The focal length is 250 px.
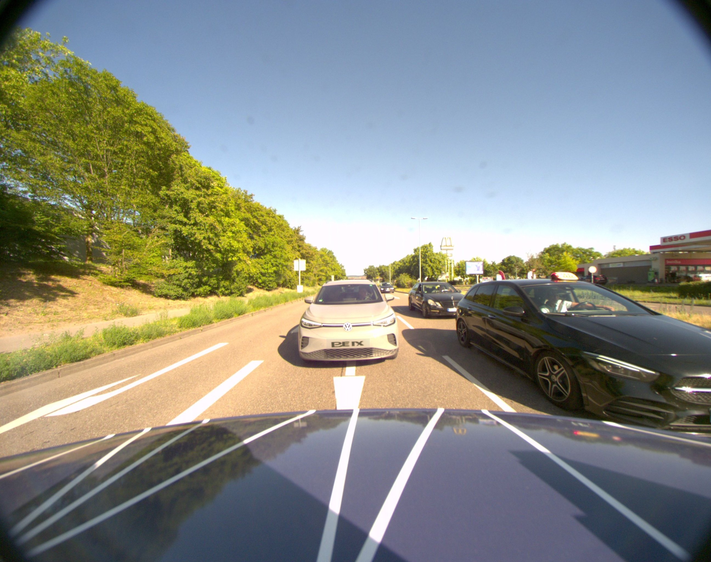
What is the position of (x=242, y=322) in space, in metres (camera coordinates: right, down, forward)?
(-5.23, 1.78, 11.41)

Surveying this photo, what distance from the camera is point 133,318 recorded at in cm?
1057

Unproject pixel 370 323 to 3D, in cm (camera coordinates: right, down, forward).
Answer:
(24, 70, 439)

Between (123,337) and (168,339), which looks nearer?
(123,337)

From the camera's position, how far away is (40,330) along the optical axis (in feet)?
25.5

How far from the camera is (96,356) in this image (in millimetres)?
5384

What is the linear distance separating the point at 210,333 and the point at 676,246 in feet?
173

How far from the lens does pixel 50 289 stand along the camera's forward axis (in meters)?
10.4

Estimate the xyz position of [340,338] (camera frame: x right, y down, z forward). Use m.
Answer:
(-0.28, 0.90, 4.12)

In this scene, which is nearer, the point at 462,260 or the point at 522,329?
the point at 522,329

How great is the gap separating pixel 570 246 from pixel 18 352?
83.6 meters

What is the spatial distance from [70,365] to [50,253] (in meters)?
10.3

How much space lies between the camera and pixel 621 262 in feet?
130

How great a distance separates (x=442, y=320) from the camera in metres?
10.1

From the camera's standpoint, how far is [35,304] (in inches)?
360

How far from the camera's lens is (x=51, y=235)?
1033 cm

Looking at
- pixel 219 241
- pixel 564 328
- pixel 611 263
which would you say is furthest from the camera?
pixel 611 263

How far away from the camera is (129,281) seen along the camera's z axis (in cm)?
1326

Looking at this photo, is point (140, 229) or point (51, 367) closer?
point (51, 367)

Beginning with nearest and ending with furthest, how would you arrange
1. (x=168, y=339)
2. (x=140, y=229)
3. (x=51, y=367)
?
(x=51, y=367), (x=168, y=339), (x=140, y=229)

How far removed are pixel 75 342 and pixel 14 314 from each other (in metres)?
4.58

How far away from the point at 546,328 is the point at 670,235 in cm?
4090

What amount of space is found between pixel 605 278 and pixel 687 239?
1238 centimetres
